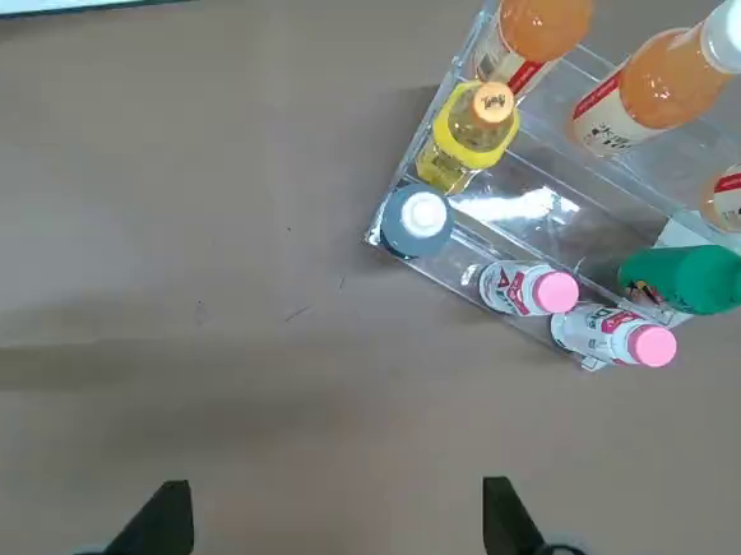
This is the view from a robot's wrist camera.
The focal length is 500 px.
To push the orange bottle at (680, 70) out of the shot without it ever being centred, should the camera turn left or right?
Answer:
left
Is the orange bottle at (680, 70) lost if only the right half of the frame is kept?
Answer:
no
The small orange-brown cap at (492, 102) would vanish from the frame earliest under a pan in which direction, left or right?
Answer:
left
